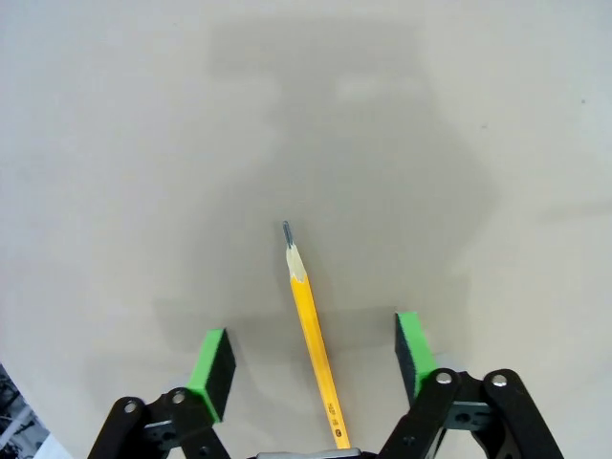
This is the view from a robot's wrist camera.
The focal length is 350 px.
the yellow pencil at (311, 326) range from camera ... 0.149 m
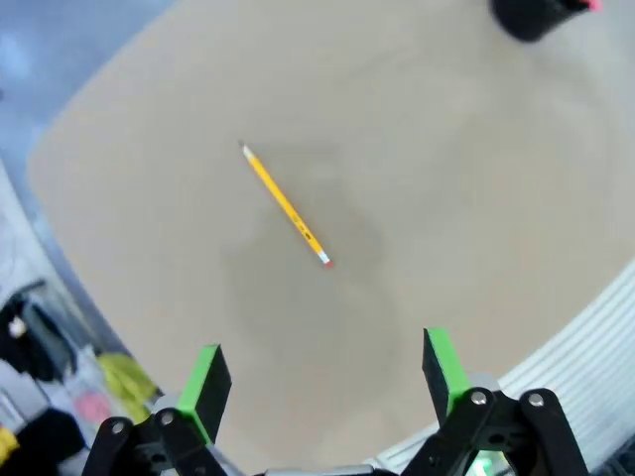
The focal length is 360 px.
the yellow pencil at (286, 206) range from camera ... 0.365 m
